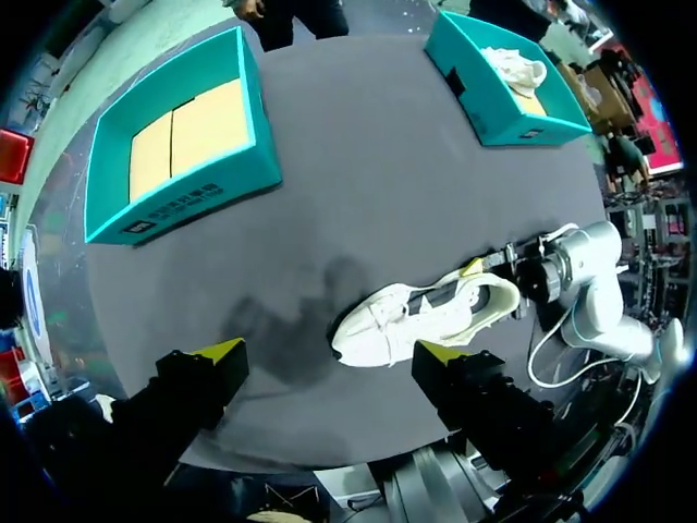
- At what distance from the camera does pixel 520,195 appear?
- Roughly 37 centimetres
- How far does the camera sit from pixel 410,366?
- Roughly 37 centimetres
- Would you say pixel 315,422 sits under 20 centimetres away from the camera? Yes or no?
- No
